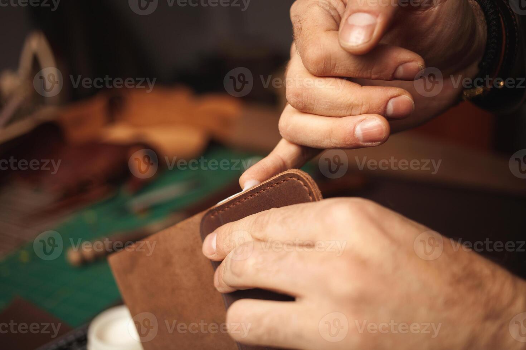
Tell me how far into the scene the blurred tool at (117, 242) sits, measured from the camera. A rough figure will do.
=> Its depth is about 15in.
